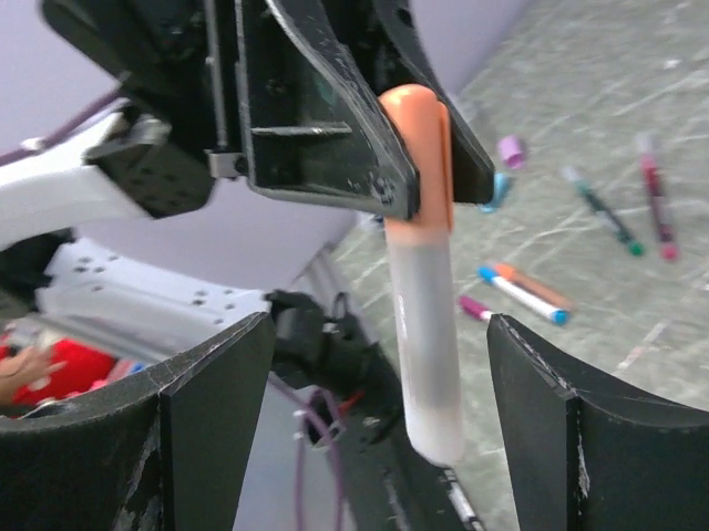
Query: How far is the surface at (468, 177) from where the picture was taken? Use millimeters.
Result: Around 143mm.
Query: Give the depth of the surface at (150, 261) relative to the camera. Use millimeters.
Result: Looks like 760mm.
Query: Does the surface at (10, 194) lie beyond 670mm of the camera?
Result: no
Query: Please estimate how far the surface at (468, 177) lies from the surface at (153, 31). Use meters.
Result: approx 0.175m
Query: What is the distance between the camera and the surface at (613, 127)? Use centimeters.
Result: Approximately 47.0cm.
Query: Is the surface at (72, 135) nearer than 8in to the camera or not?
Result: no
